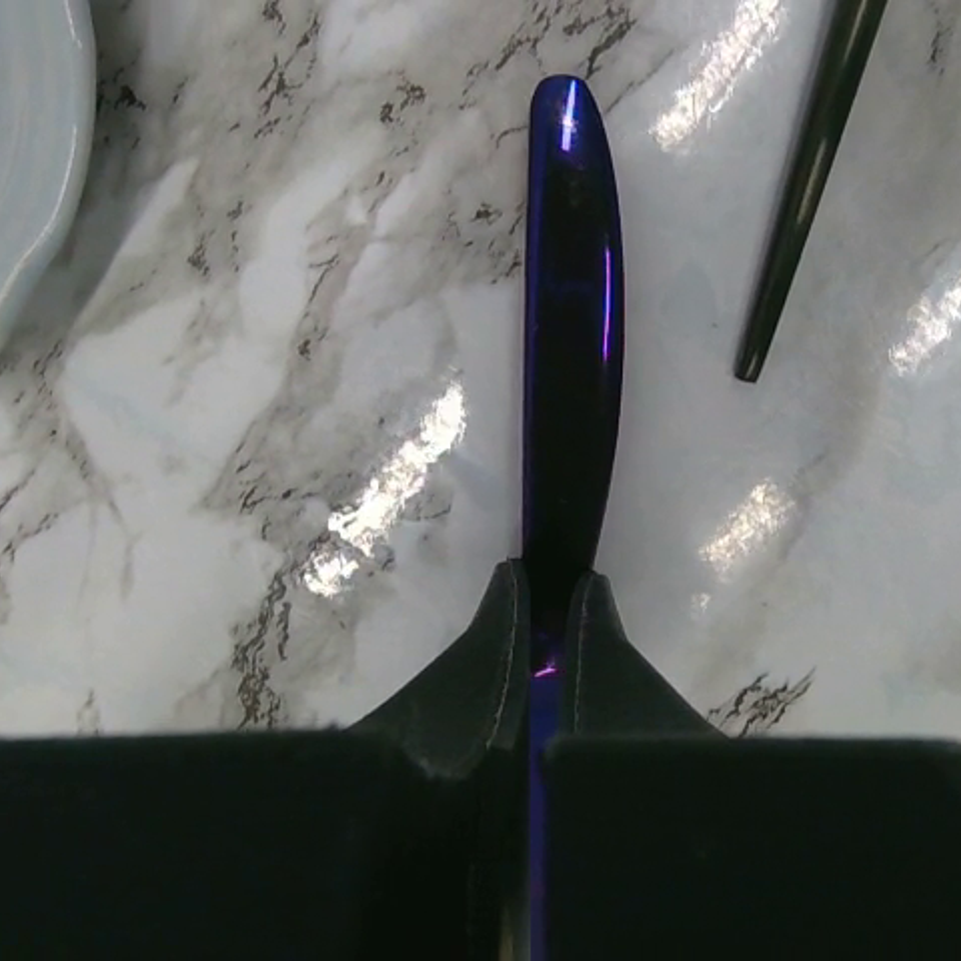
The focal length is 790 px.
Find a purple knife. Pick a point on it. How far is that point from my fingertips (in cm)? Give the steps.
Where the fingertips would meet: pixel (566, 589), depth ≈ 14.9 cm
Purple knife: pixel (571, 303), depth ≈ 13.1 cm
Ahead = object depth - fingertip depth = 13.1 - 14.9 = -1.8 cm
Right of the fingertips ≈ 0.2 cm
Down from the fingertips ≈ -5.0 cm
Distance = √(ahead² + right² + down²) = √((-1.8)² + 0.2² + (-5.0)²) = 5.3 cm
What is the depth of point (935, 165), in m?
0.129
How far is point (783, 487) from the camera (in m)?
0.148
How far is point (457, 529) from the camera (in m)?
0.150
